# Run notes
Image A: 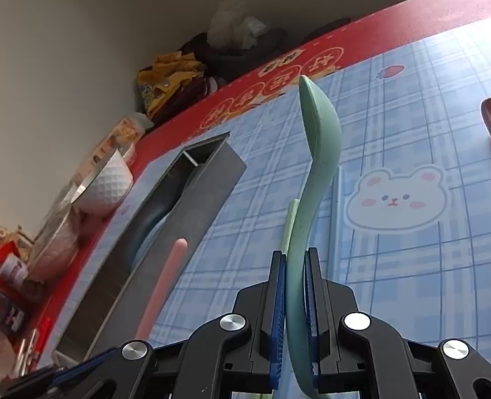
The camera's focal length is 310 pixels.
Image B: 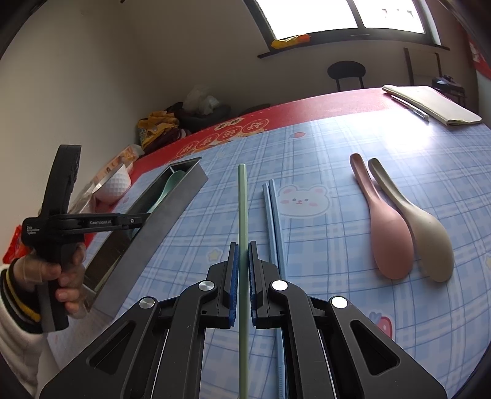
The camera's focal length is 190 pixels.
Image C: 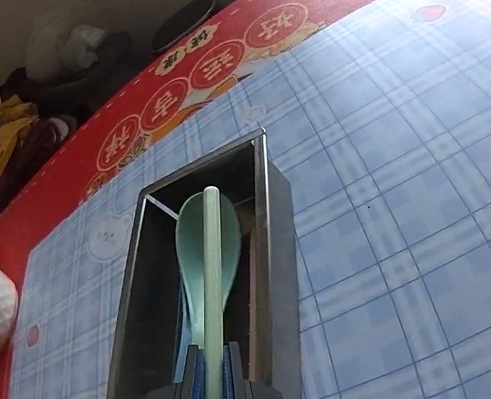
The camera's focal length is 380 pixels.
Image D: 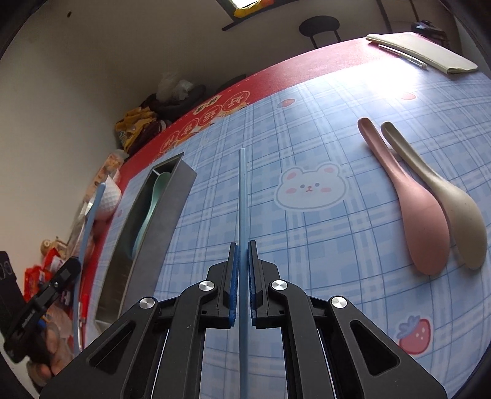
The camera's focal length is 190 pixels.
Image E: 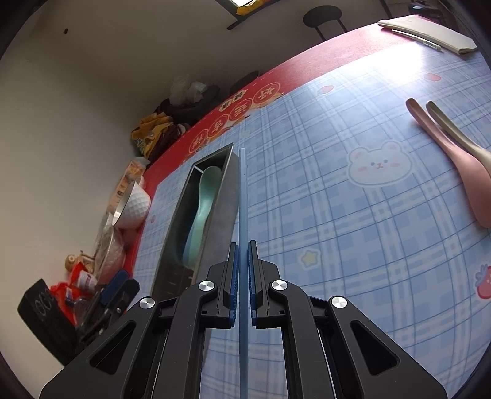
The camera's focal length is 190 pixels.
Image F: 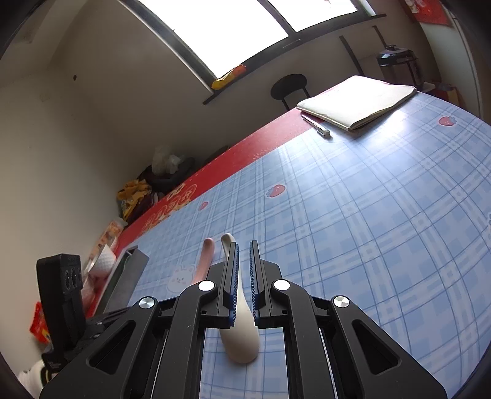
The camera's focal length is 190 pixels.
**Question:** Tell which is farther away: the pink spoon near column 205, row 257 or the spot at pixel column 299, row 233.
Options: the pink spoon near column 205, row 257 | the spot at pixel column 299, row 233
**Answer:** the pink spoon near column 205, row 257

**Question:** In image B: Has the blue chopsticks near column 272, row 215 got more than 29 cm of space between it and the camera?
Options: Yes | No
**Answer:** No

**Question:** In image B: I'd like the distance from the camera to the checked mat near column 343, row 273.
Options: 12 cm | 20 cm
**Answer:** 12 cm

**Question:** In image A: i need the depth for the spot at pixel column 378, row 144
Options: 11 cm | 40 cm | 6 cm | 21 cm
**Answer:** 21 cm

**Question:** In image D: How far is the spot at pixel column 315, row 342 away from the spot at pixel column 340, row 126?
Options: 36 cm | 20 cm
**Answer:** 20 cm

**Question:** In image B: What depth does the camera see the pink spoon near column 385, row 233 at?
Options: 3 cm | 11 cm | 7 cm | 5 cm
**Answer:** 11 cm

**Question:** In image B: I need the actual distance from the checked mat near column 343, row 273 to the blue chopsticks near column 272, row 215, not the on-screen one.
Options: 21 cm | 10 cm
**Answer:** 10 cm

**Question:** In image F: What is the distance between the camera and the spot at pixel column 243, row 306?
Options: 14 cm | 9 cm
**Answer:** 14 cm

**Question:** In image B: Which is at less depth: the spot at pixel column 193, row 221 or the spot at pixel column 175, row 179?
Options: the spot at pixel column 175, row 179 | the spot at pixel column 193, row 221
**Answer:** the spot at pixel column 193, row 221

